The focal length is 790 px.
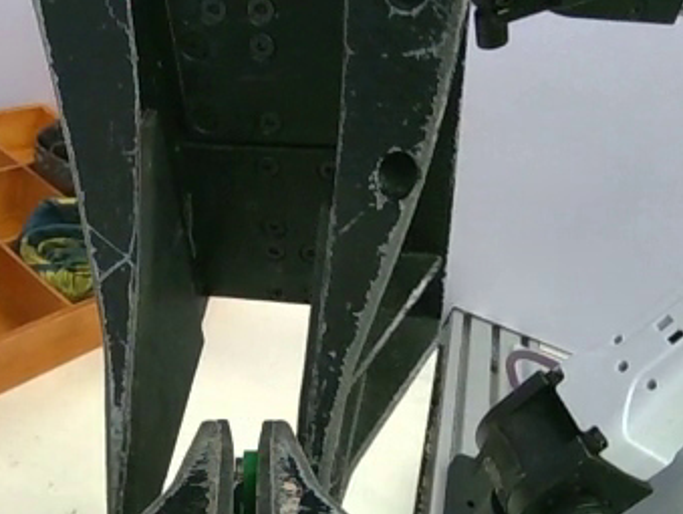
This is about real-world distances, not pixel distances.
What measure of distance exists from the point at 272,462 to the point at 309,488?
0.01 metres

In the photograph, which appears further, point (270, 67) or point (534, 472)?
point (534, 472)

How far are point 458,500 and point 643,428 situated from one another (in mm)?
186

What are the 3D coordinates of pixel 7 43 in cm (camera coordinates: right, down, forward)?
(-31.4, -20.0, 72.7)

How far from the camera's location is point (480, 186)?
720 mm

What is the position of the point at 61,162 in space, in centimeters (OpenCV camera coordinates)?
(-22.5, -7.6, 62.2)

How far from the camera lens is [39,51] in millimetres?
725

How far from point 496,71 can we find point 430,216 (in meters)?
0.52

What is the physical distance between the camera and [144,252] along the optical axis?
6.28 inches

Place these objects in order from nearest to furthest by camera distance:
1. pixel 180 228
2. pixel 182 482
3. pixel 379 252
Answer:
pixel 182 482 < pixel 379 252 < pixel 180 228

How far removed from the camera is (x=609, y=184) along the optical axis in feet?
2.30

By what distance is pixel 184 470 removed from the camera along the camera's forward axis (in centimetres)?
11.2

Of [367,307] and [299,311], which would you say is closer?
[367,307]

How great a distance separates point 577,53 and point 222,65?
54.4 centimetres

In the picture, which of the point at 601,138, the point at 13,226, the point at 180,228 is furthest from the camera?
the point at 601,138

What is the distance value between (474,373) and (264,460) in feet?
1.99

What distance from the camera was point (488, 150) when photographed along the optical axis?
0.70 meters

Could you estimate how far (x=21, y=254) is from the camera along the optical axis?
1.807ft

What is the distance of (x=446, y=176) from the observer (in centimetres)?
17.3

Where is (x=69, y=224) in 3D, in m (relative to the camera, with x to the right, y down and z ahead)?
(-0.207, -0.025, 0.584)

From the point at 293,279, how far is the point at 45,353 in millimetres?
372

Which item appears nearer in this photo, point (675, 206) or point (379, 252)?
point (379, 252)

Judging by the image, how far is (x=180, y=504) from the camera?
0.10 meters
